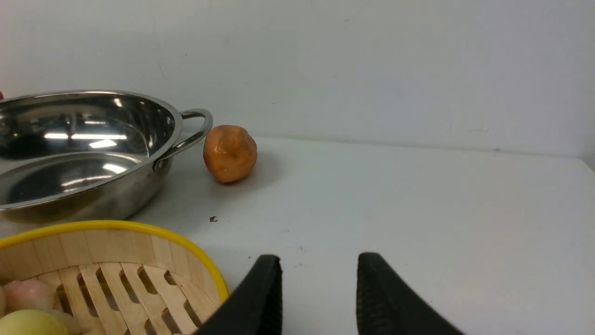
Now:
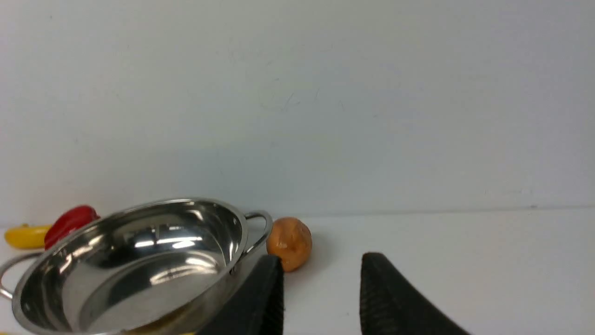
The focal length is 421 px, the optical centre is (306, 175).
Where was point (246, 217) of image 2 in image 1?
[183, 115]
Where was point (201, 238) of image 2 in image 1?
[125, 137]
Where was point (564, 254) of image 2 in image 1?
[527, 194]
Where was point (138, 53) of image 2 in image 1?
out of view
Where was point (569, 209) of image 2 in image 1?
[534, 156]
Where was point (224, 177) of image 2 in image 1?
[164, 77]
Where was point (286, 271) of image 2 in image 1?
[223, 181]
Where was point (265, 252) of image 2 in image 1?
[201, 163]
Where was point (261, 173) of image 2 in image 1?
[207, 77]
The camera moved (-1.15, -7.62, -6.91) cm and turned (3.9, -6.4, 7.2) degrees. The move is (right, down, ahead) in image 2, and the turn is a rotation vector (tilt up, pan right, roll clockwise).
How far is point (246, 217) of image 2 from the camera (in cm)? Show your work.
In image 1: (183, 115)
Lens distortion: small
Without the rotation = (183, 115) rotated by (-3.9, 6.4, -7.2) degrees = (229, 158)
Parallax in y = 158 − 217 = -59 px
Pixels from centre = 158 − 175 = -17 px
Depth = (focal length × move down − pixels from centre × move ahead) / parallax = (421 × (-7.62) − (-17) × (-6.91)) / (-59) = (-3208.02 − 117.47) / (-59) = -3325.49 / (-59) = 56.4 cm
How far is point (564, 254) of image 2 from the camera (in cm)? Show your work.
In image 1: (527, 194)
Lens distortion: small
Without the rotation = (527, 194) rotated by (-3.9, 6.4, -7.2) degrees = (594, 192)
Parallax in y = 192 − 254 = -62 px
Pixels from centre = 192 − 175 = 17 px
Depth = (focal length × move down − pixels from centre × move ahead) / parallax = (421 × (-7.62) − 17 × (-6.91)) / (-62) = (-3208.02 − (-117.47)) / (-62) = -3090.55 / (-62) = 49.8 cm
